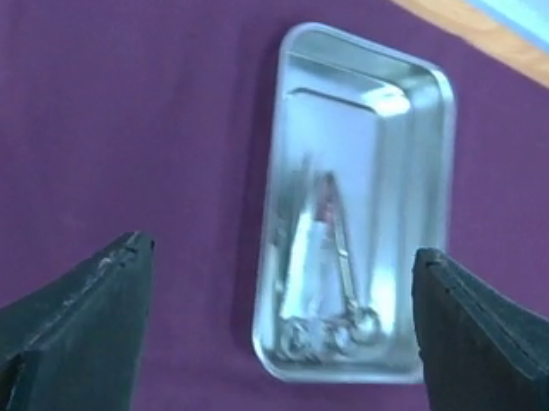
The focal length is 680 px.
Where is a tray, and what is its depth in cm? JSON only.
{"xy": [358, 193], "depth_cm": 52.7}
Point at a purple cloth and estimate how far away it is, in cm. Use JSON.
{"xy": [97, 110], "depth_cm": 42.1}
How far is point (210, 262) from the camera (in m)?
0.452
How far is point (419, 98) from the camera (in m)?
0.532
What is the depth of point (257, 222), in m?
0.475
